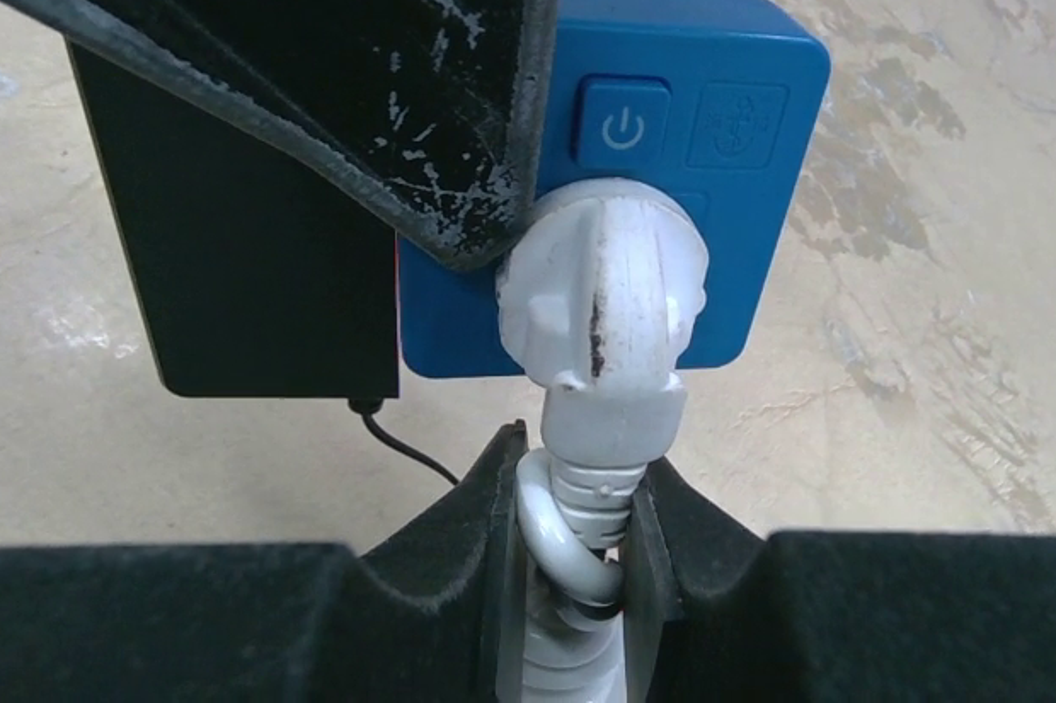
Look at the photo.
Can you estimate how far the blue cube socket seen at (688, 74) is from the power button seen at (622, 102)? Reply in plain English. -> Approximately 1.0 centimetres.
Would you mind estimating how wide the power button is? Reply in plain English. -> 1.2 centimetres
Tell me the distance from the viewpoint to the power button. Reply in plain English. -> 9.7 centimetres or so.
